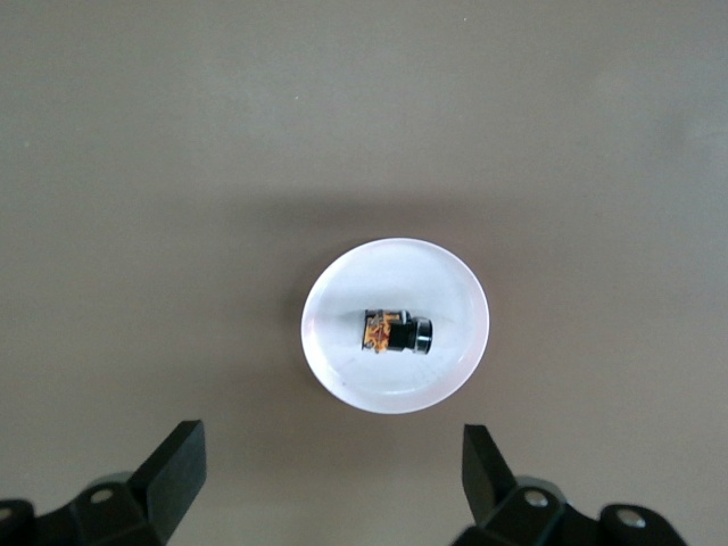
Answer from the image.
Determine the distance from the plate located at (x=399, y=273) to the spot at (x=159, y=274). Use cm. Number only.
23.3
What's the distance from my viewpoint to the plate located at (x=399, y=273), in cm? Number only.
43.3
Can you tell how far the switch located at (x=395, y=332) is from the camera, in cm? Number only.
42.1
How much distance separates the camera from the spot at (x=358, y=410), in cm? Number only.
47.9
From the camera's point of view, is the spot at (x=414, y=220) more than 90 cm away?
No.
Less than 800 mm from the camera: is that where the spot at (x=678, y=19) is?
Yes.
